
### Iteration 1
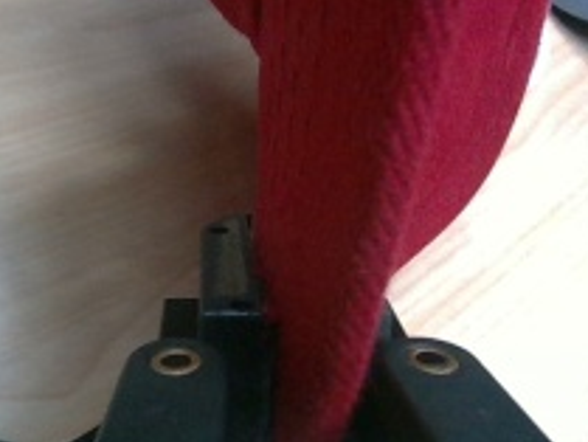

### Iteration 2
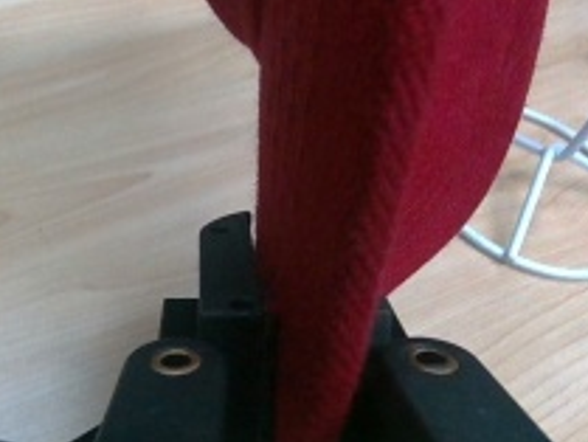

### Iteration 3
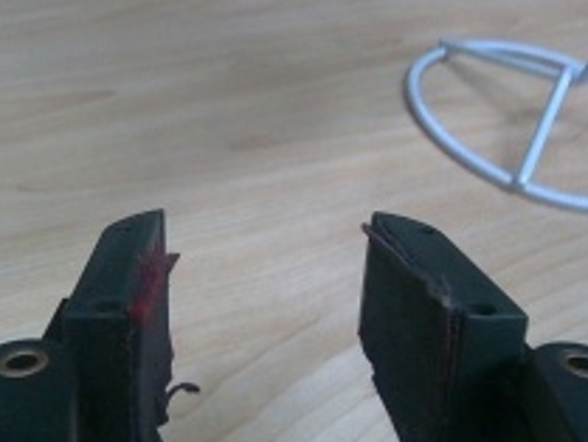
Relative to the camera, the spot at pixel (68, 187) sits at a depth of 9 inches.
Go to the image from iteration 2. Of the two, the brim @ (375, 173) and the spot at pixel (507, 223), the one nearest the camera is the brim @ (375, 173).
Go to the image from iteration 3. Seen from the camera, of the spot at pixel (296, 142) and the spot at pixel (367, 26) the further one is the spot at pixel (367, 26).
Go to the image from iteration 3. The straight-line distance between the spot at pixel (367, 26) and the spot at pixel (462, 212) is 6 inches.
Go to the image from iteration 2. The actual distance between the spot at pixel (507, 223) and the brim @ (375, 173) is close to 12 inches.
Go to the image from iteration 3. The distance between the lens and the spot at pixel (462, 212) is 11 inches.
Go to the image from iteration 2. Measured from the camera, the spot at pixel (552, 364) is 12 inches away.
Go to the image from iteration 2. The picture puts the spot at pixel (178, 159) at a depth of 12 inches.
